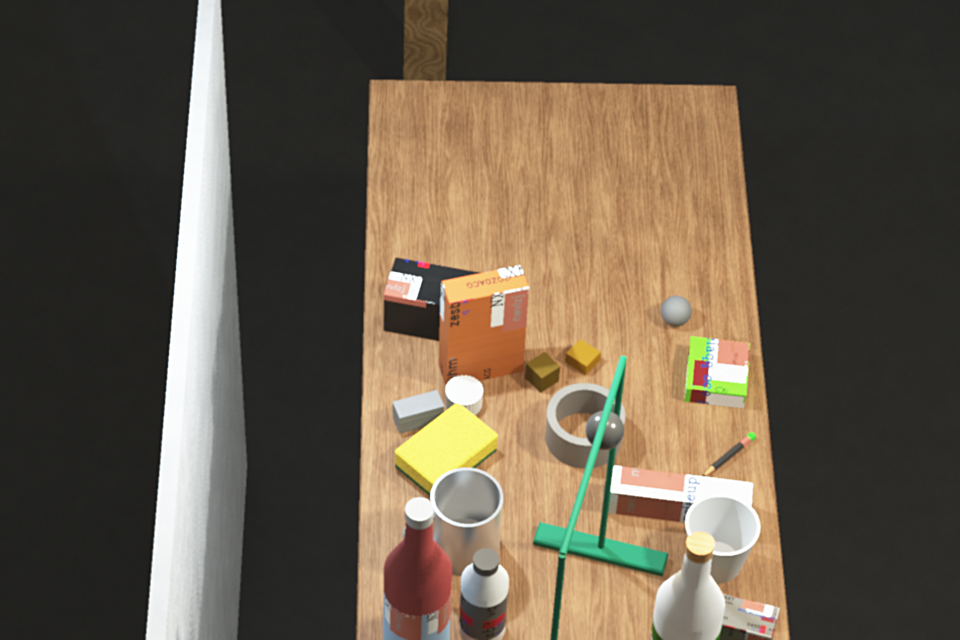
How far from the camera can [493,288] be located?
326.3cm

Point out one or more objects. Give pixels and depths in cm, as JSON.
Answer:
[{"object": "block", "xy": [417, 411], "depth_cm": 330.9}, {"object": "pencil", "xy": [730, 453], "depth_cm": 331.2}]

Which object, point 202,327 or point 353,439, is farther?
point 353,439

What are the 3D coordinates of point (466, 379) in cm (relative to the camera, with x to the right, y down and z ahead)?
(-1.7, 7.4, 335.0)

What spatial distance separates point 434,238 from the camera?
353.3cm

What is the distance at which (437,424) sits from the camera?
3296 millimetres

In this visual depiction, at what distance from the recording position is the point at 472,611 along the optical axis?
3081 mm

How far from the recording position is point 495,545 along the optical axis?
3180 millimetres

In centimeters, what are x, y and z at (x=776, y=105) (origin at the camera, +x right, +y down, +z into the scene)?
(55.1, -39.8, 498.9)

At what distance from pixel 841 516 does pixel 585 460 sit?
1.211 meters

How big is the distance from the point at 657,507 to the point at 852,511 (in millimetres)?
1237

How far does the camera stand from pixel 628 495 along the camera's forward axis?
3226 millimetres

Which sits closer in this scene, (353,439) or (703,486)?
(703,486)

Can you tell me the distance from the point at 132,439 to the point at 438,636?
152.6 centimetres

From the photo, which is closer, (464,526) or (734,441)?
(464,526)

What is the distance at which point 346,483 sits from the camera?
4.407m

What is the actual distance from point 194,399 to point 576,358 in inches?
19.26

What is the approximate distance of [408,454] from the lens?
3.266 metres
